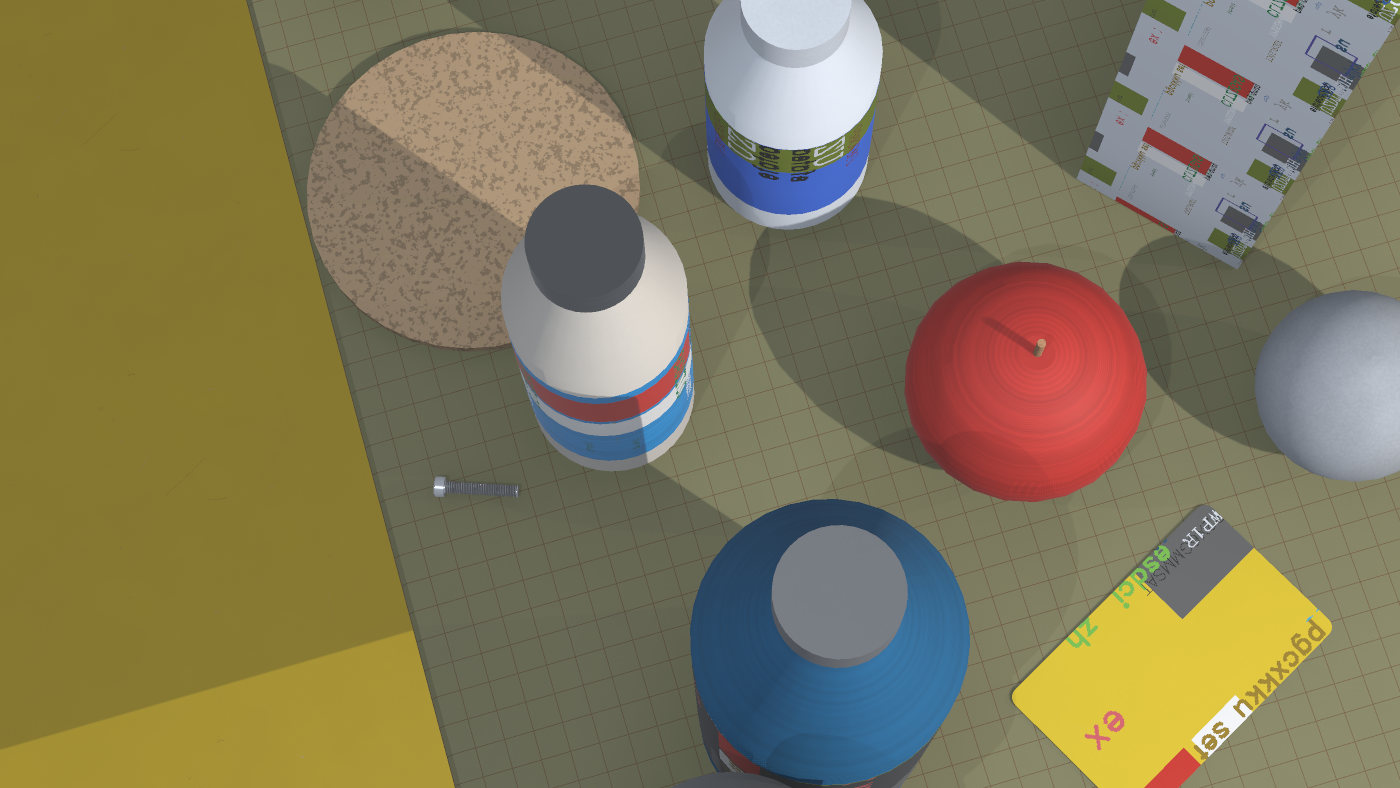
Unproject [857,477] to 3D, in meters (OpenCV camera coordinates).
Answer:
(0.048, 0.026, 0.776)

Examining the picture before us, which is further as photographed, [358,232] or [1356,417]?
[358,232]

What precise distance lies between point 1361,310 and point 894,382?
14.2 cm

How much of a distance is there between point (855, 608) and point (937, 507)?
0.720 ft

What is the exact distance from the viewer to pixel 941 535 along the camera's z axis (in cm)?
77.2

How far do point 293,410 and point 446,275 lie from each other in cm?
70.0

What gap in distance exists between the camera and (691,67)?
0.81 metres

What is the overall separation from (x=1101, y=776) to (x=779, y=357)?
16.0 cm

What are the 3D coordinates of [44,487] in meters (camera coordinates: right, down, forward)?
(-0.378, 0.054, 1.462)

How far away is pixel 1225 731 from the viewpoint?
0.76 meters

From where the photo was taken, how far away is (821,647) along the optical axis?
556 mm

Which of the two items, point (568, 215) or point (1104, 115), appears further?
point (1104, 115)

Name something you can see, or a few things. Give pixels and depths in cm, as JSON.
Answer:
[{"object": "bottle", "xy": [827, 647], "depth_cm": 55.6}]

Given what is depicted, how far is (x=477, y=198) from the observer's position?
79.6 centimetres

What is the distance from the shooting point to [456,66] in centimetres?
80.7

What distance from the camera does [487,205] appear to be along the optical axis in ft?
2.61

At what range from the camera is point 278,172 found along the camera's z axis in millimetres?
1507

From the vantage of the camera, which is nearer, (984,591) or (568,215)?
(568,215)
